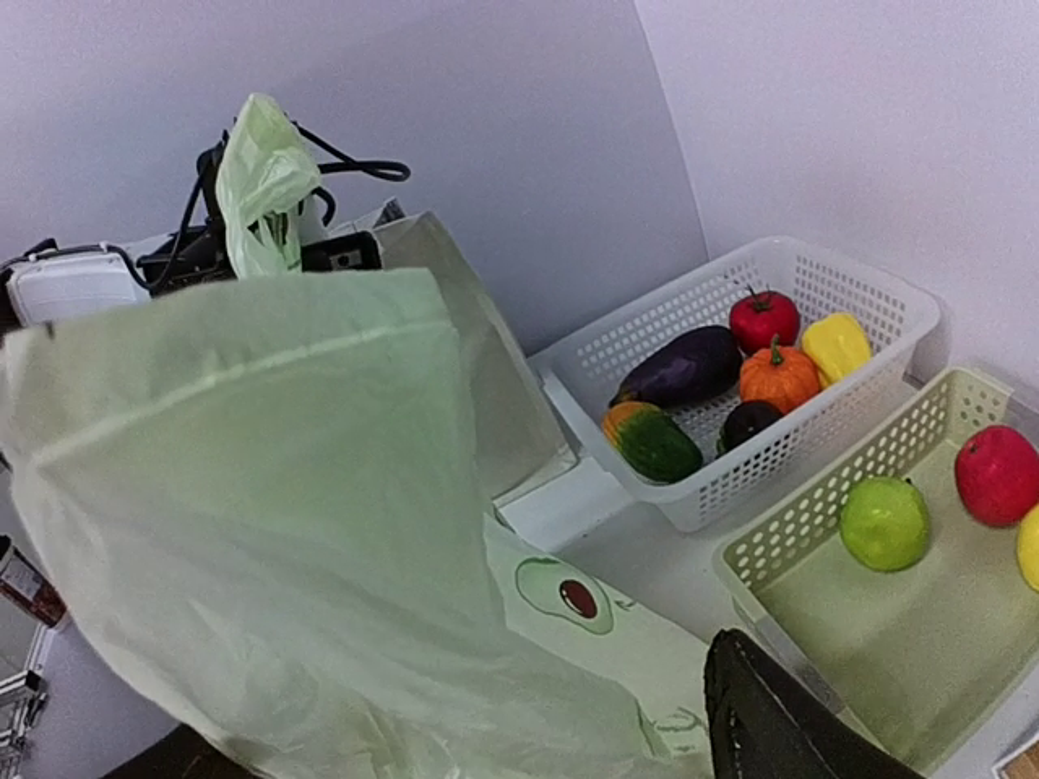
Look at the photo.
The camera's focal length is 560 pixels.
Operator: What's the biggest dimension of the eggplant at (694, 369)? A rough figure will do.
Robot: Around 14 cm
Operator: Is the eggplant at (694, 369)'s width bigger than 3 cm? Return a boolean.
Robot: True
Operator: Identify whichever of the white basket at (582, 369) and the green basket at (911, 653) lies farther from the camera.
Robot: The white basket
Operator: What's the distance from my viewpoint to the eggplant at (694, 369)? A rough figure will do.
Robot: Around 55 cm
